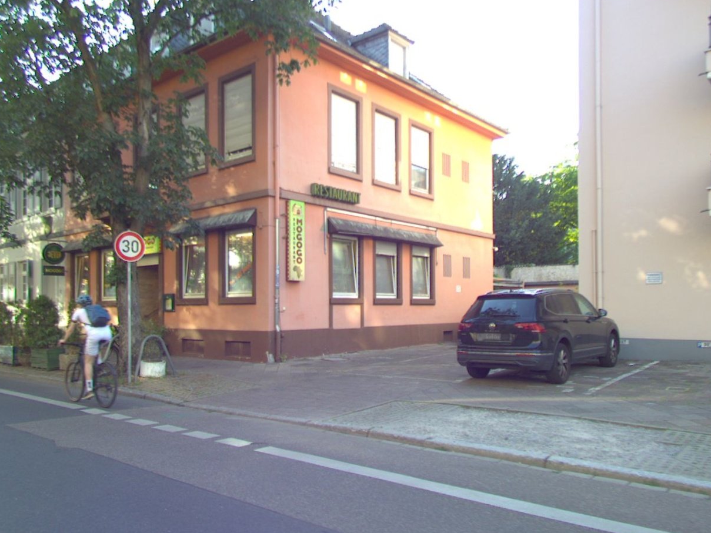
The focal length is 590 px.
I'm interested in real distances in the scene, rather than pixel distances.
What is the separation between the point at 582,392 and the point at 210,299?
33.0 feet

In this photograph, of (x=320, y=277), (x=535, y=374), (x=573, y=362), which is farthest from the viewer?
(x=320, y=277)

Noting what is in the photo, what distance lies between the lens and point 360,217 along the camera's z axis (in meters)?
17.5

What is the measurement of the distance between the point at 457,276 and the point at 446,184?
328cm

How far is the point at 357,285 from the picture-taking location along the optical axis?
1730 cm

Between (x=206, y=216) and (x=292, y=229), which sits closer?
(x=292, y=229)

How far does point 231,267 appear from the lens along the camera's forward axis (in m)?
15.7

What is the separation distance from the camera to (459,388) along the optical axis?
1019 centimetres

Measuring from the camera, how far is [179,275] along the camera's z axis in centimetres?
1696

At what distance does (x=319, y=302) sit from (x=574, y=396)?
8.22 m

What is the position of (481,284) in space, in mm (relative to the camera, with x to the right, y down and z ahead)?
(4975, 683, 23248)

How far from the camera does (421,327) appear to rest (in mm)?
19716

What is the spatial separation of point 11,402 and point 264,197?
7.30m

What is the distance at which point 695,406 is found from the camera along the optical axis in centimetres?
800

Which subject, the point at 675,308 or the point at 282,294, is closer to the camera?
the point at 675,308

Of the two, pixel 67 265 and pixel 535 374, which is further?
pixel 67 265

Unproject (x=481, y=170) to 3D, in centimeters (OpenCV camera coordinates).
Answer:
(500, -371, 2374)

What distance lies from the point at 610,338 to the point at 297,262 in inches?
294

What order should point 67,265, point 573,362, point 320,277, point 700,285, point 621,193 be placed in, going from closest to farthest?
point 573,362, point 700,285, point 621,193, point 320,277, point 67,265

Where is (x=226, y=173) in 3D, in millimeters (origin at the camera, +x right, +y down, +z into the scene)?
(-3424, -2388, 15645)

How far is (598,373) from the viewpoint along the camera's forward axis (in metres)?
11.2

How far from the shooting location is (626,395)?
9.05 m

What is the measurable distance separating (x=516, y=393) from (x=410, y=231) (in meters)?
10.4
